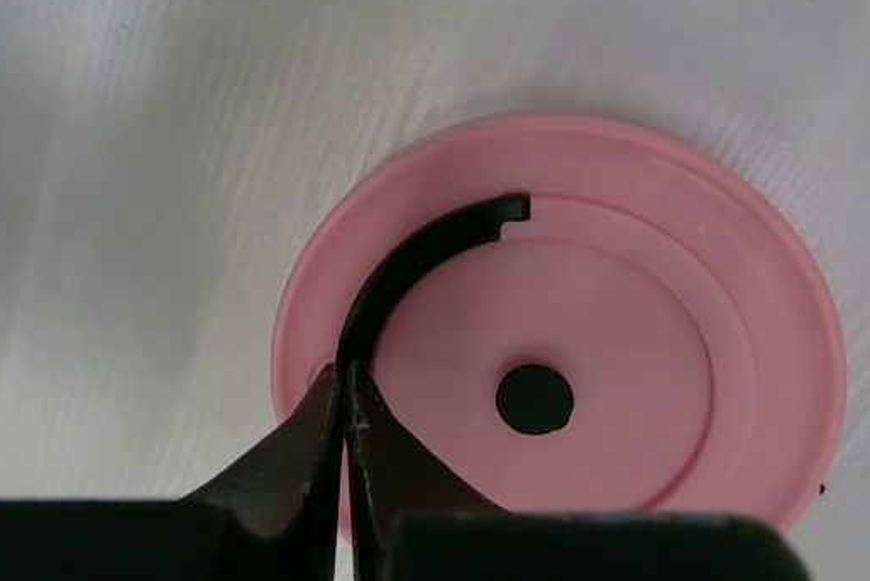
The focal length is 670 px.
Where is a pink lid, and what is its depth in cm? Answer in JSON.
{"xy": [647, 326], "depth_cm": 14.2}
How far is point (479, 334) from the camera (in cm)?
14.9
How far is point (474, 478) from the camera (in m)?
0.160
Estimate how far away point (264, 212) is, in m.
0.166
